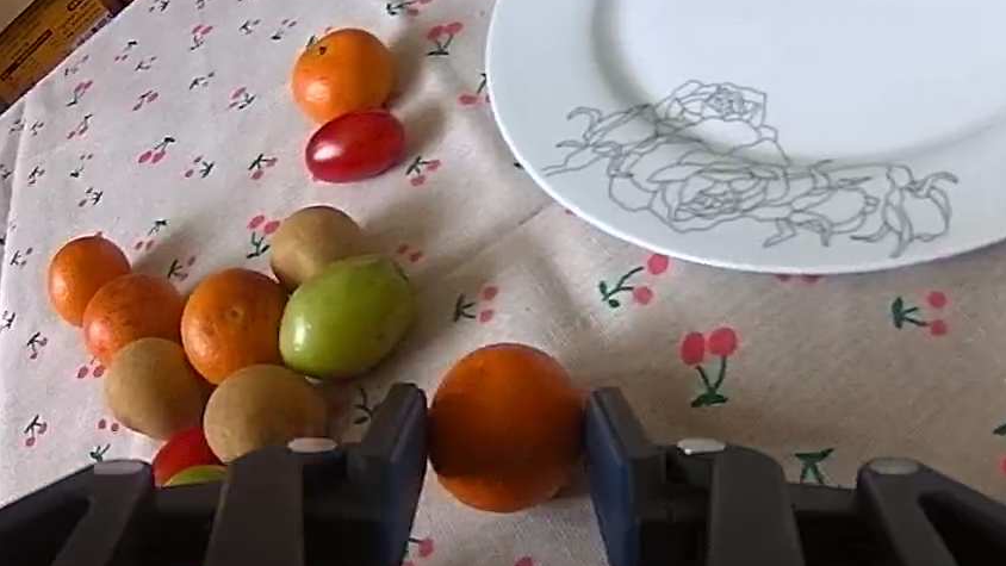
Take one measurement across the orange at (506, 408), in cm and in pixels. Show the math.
Real span ≈ 2.9 cm
Endpoints: (506, 343), (506, 511)
Span in the image = 511 - 343 = 168 px
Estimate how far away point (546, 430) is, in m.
0.139
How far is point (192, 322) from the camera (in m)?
0.217
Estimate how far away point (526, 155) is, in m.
0.219
